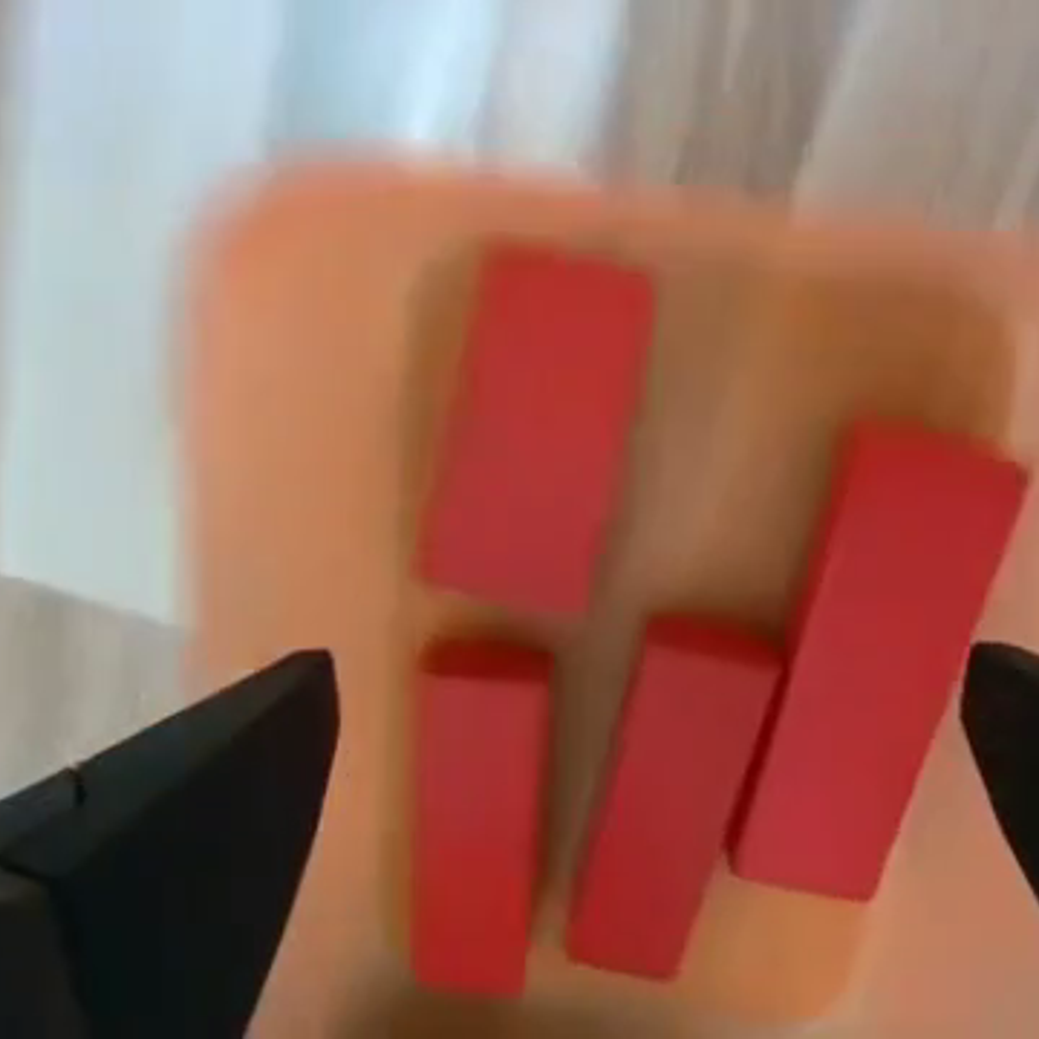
the red bar block seen at column 705, row 682 how wide
Answer:
2.4 cm
